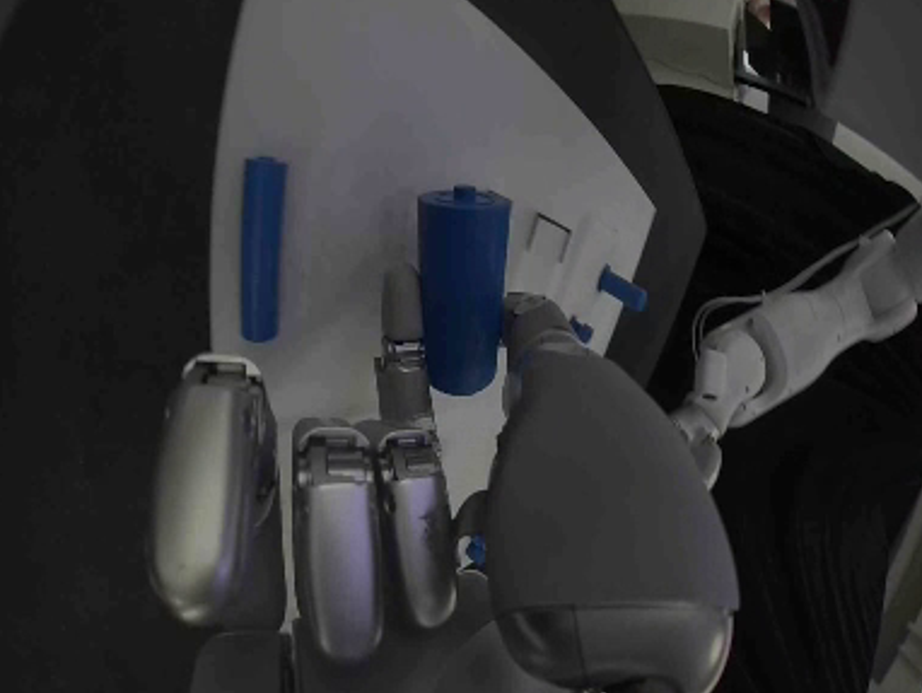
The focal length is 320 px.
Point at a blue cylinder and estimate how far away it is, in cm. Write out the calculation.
Position in the image: (261, 218)
Opposite edges: (257, 341), (266, 158)
Span in pixels = √((266 - 257)² + (341 - 158)²) = 183 px
Actual span ≈ 5.2 cm
Distance = focal length · actual span / span in pixels = 320 · 5.2 / 183 = 9.1 cm
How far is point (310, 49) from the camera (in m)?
0.082
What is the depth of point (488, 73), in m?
0.125
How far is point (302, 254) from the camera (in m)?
0.116
